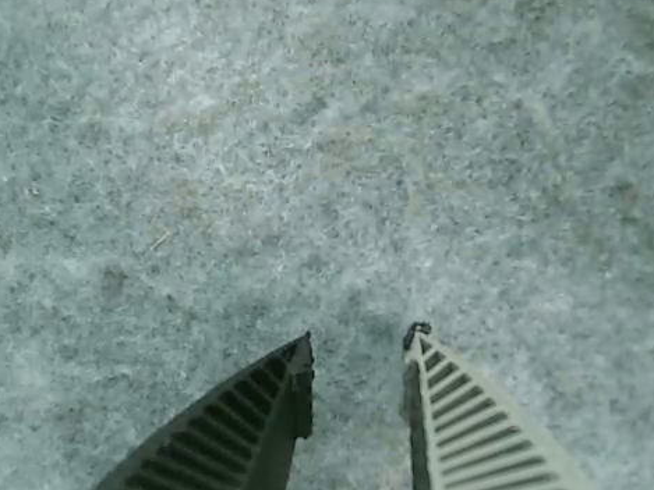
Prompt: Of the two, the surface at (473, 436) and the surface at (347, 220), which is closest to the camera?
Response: The surface at (473, 436)

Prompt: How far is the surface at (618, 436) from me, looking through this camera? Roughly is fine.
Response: Approx. 12 centimeters

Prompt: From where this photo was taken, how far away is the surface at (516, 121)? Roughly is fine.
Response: Approx. 13 centimeters

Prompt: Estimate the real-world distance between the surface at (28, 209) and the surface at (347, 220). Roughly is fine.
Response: Approx. 7 centimeters

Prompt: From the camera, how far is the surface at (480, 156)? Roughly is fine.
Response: Approx. 13 centimeters

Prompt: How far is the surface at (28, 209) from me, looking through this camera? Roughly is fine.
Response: Approx. 14 centimeters

